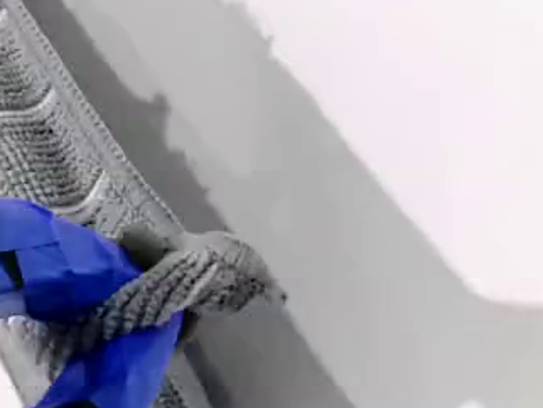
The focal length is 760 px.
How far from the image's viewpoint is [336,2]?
181 millimetres

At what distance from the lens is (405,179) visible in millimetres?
175

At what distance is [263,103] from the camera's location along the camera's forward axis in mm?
199

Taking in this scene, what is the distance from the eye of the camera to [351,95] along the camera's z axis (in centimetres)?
18.1

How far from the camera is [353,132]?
0.182 metres

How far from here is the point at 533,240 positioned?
15.8 cm

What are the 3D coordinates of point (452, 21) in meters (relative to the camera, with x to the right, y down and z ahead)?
(0.038, -0.038, 0.163)

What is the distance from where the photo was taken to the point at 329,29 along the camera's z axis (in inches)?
7.21

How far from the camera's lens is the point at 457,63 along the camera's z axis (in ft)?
0.537

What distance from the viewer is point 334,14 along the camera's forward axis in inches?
7.14

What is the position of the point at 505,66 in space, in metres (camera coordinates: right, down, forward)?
(0.047, -0.028, 0.157)
